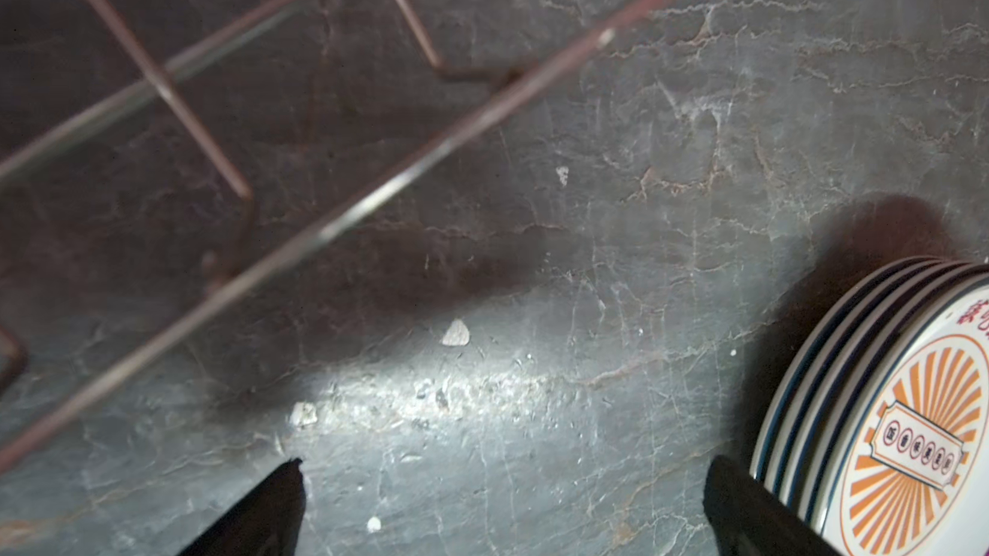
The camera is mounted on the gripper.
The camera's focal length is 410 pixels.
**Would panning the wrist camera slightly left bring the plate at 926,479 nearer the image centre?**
no

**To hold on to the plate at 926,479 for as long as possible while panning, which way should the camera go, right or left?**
right

